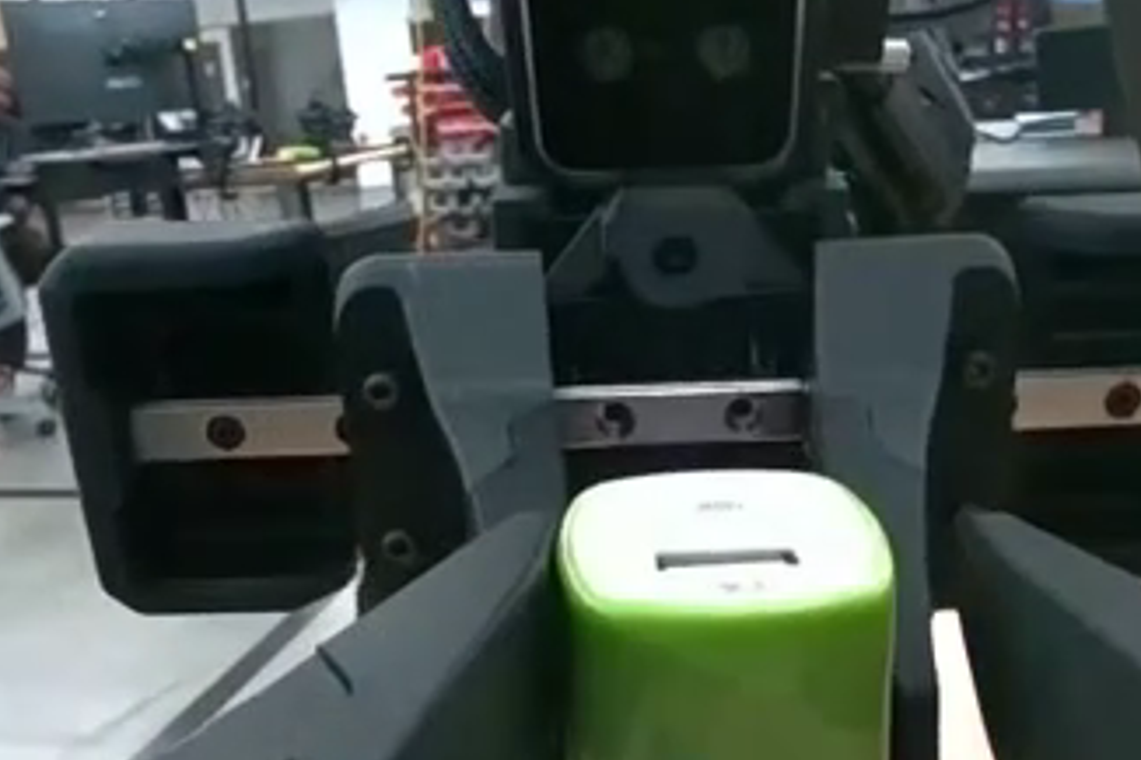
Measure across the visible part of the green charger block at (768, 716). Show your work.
Physical span ≈ 2.5 cm
Endpoints: (572, 716), (887, 716)
Span in pixels = 887 − 572 = 315 px
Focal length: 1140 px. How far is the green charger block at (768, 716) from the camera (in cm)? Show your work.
Depth = focal length × physical span ÷ span in pixels = 1140 × 2.5 ÷ 315 = 9.0 cm
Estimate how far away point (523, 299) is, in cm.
14.9
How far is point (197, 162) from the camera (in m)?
3.899
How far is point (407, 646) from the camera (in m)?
0.076
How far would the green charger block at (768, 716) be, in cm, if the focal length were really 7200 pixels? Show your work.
Depth = focal length × physical span ÷ span in pixels = 7200 × 2.5 ÷ 315 = 57.1 cm
